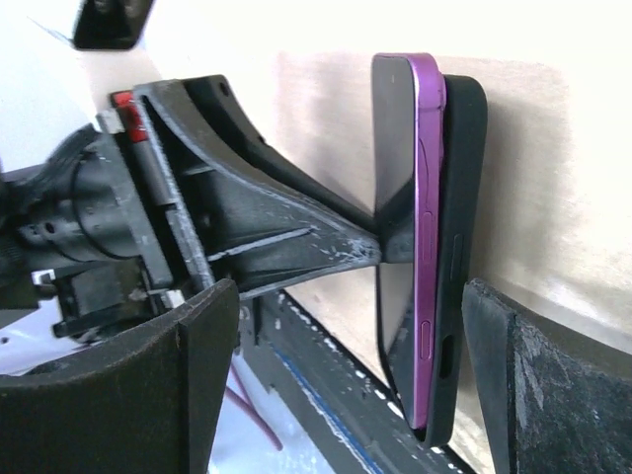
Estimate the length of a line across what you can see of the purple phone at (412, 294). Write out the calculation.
Real size ≈ 13.7 cm
Endpoints: (407, 54), (416, 429)
Size in pixels = √((416 − 407)² + (429 − 54)²) = 375 px
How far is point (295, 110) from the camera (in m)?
0.275
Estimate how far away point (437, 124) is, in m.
0.126
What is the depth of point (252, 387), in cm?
46.9
